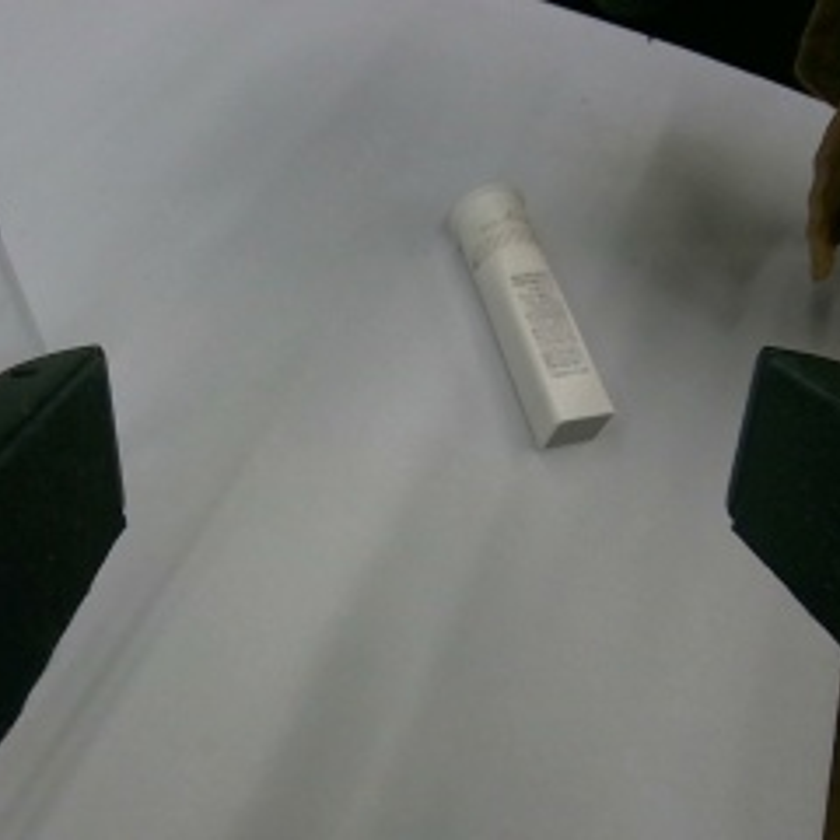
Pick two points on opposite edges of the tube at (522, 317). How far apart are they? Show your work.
Real size ≈ 2.3 cm
Endpoints: (496, 329), (566, 299)
Size in the image = √((566 - 496)² + (329 - 299)²) = 76 px
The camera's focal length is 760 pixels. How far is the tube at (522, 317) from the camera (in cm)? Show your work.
Depth = focal length × real size / size in the image = 760 × 2.3 / 76 = 23.0 cm
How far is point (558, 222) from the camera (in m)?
0.28
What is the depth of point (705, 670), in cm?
19.8
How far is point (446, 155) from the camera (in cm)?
29.6
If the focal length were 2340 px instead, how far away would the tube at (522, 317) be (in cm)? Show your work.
Depth = focal length × real size / size in the image = 2340 × 2.3 / 76 = 70.8 cm
